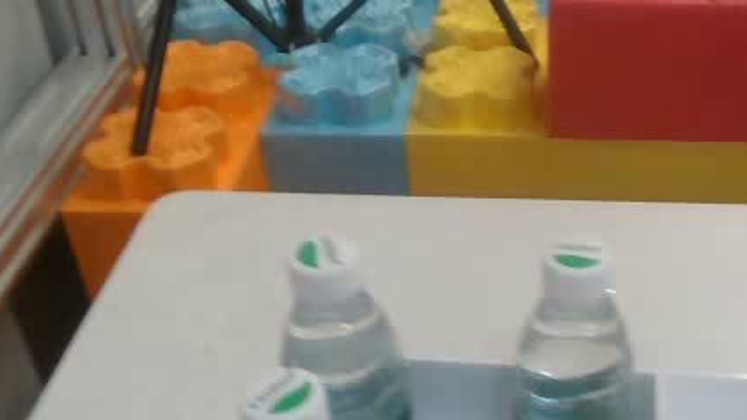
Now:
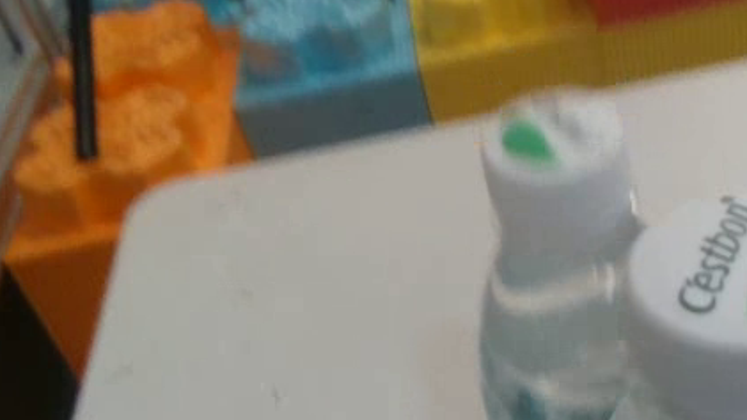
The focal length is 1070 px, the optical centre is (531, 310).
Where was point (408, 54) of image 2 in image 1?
[402, 123]
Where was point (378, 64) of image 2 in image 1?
[377, 126]
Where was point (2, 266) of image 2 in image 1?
[58, 213]
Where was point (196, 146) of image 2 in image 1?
[221, 159]
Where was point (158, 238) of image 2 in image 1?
[165, 228]
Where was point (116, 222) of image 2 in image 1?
[146, 204]
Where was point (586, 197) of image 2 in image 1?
[333, 282]
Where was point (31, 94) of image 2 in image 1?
[111, 90]
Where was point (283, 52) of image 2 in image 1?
[305, 102]
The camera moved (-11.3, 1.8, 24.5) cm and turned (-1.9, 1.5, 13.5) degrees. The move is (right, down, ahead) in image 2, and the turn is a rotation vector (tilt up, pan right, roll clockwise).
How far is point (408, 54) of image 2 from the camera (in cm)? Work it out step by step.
Match in image 1: (402, 123)
Lens distortion: small
Corrected for the turn = (402, 123) rotated by (1.9, -1.5, -13.5) degrees = (328, 125)
Disparity in x = 328 − 408 = -80 px
Pixels from centre = 328 − 531 = -203 px
Depth = (focal length × move right − pixels from centre × move ahead) / disparity = (1070 × (-11.3) − (-203) × 24.5) / (-80) = (-12091 − (-4973.5)) / (-80) = -7117.5 / (-80) = 89.0 cm
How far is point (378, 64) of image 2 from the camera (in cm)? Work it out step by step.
Match in image 1: (377, 126)
Lens distortion: small
Corrected for the turn = (377, 126) rotated by (1.9, -1.5, -13.5) degrees = (304, 134)
Disparity in x = 304 − 378 = -74 px
Pixels from centre = 304 − 531 = -227 px
Depth = (focal length × move right − pixels from centre × move ahead) / disparity = (1070 × (-11.3) − (-227) × 24.5) / (-74) = (-12091 − (-5561.5)) / (-74) = -6529.5 / (-74) = 88.2 cm
